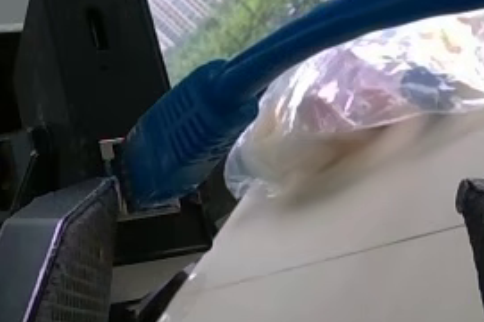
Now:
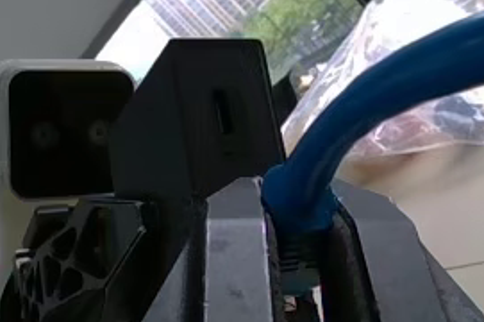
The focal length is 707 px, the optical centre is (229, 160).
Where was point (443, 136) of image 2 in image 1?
[411, 108]
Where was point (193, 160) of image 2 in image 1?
moved
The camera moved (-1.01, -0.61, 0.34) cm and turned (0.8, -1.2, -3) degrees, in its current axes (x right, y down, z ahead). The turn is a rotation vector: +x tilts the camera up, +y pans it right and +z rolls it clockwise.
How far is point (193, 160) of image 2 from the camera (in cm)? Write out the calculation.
In image 1: it moved, so can't triangulate
Depth ~ 13.2 cm
